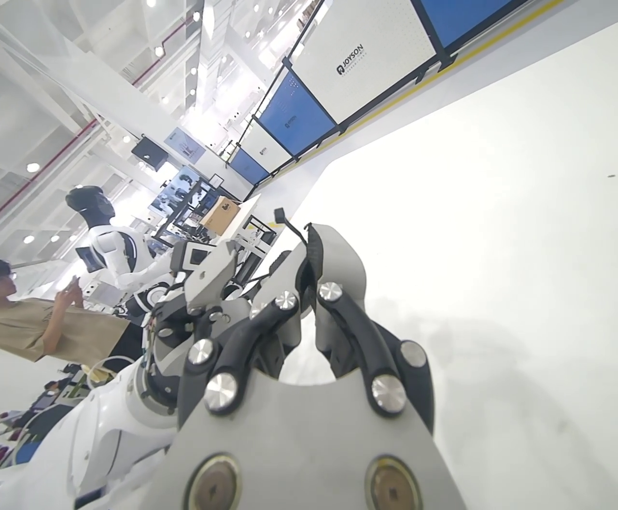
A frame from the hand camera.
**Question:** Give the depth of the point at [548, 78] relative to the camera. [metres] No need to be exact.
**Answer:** 0.25 m

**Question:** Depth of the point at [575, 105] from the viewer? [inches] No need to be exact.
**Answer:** 8 in

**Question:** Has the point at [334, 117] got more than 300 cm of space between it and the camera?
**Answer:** No

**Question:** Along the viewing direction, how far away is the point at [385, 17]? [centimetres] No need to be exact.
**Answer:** 163 cm

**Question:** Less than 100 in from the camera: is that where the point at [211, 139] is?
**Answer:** No

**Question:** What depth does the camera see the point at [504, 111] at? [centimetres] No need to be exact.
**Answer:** 28 cm

